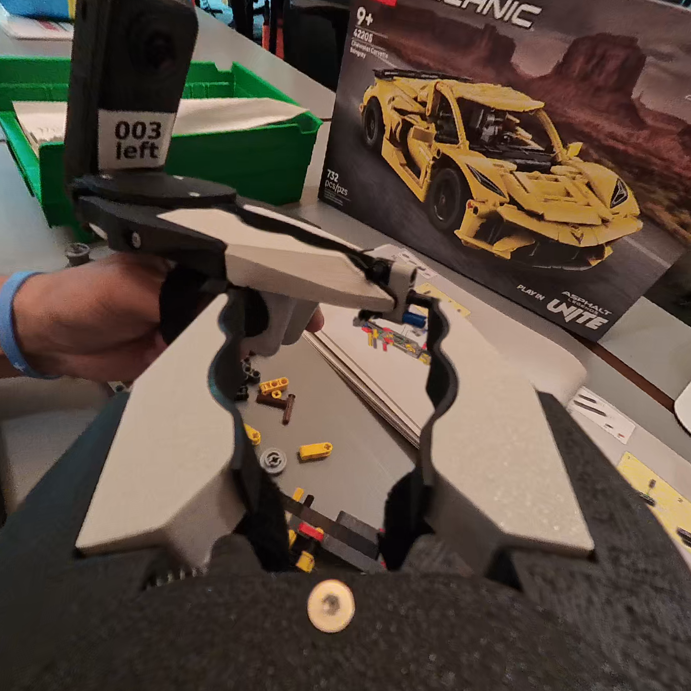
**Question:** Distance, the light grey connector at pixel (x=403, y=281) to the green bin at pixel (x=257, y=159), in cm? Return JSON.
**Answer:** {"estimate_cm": 35.4}

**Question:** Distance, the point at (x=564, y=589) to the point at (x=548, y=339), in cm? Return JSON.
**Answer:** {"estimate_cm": 37.3}

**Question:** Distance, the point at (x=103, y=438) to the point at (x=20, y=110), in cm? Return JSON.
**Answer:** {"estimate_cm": 53.9}

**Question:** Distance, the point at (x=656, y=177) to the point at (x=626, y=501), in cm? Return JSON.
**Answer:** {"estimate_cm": 37.4}

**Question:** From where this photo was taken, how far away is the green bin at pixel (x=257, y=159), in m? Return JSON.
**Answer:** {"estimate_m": 0.420}

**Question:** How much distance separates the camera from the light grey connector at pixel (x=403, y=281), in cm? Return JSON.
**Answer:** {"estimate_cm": 14.1}

